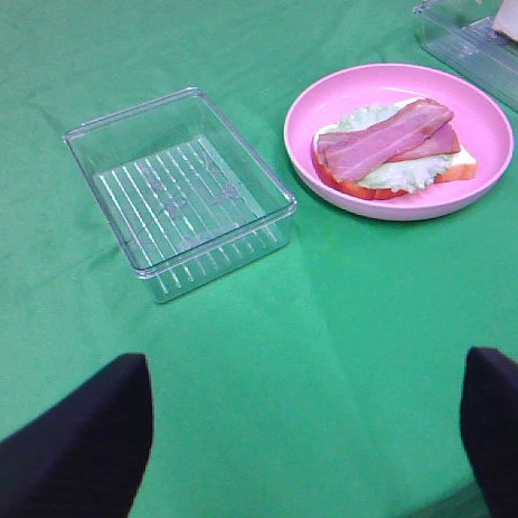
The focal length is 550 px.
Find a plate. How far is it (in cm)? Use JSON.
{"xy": [481, 125], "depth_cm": 54.2}
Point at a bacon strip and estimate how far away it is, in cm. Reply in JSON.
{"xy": [352, 157], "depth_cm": 49.4}
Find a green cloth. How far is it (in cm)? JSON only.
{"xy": [308, 371], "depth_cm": 39.2}
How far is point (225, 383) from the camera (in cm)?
38.7
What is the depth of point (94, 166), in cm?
52.5
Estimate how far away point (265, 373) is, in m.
0.39
